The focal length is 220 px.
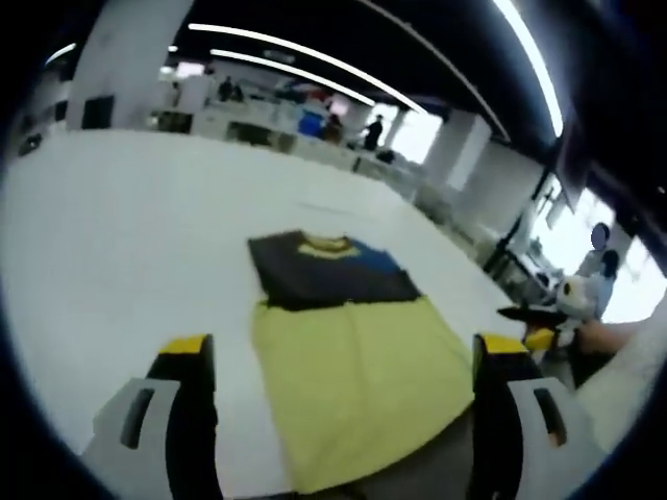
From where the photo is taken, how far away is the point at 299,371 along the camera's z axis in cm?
21.3

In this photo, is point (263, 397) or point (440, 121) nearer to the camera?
point (263, 397)

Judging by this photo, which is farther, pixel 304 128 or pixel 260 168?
pixel 304 128

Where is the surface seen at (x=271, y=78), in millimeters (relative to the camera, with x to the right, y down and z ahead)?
(-2352, -5495, 5584)

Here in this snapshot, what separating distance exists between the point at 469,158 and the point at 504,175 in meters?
1.112

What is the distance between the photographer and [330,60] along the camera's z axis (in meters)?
3.804

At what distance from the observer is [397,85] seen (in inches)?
180.64

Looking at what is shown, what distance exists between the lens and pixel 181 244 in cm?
28.7

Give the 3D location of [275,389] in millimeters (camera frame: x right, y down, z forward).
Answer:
(-68, 148, 183)

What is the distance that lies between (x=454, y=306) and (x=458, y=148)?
436.7cm

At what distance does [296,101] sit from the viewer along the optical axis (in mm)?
5319

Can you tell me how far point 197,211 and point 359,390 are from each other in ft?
1.368

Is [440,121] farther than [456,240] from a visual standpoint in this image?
Yes

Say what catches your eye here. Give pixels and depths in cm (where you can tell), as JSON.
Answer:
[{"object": "folded garment", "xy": [329, 271], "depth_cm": 38.7}, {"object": "big white table", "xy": [125, 229]}, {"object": "pale yellow template sheet", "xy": [360, 385], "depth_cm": 22.5}]

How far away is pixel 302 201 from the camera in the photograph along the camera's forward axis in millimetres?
613

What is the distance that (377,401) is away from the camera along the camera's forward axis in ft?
0.699

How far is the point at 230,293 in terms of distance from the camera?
0.868 feet

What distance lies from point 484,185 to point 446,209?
209.9 cm
